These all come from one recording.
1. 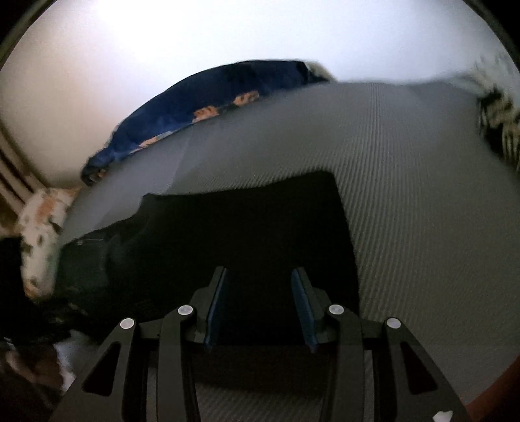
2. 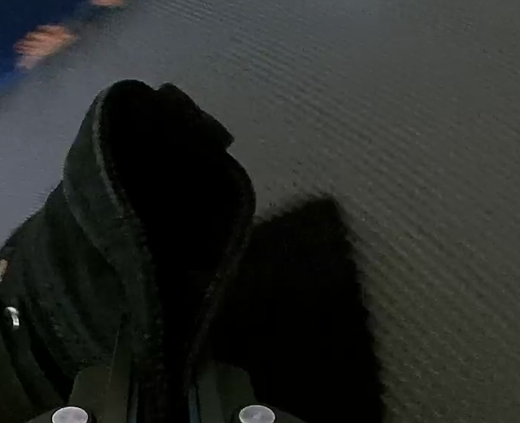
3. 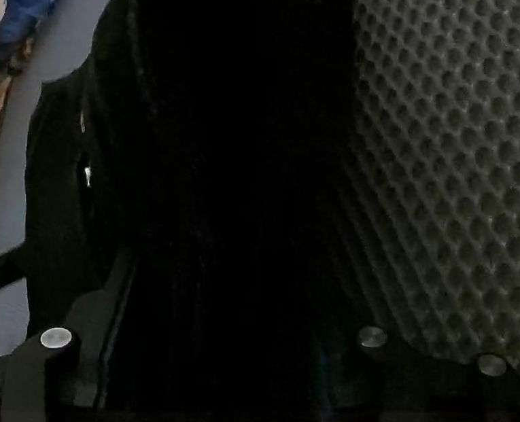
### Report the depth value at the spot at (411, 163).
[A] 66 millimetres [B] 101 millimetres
[B]

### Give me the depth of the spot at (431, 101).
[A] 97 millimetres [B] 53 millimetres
[A]

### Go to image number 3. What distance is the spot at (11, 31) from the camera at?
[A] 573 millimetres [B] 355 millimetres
[A]

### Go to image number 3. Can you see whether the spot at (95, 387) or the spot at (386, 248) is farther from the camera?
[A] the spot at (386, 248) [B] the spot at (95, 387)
[A]

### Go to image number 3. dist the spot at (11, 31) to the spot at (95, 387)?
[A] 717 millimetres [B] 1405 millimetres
[A]

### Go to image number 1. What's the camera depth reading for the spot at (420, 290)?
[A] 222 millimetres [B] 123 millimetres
[B]

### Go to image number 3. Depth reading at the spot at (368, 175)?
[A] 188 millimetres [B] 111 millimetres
[B]

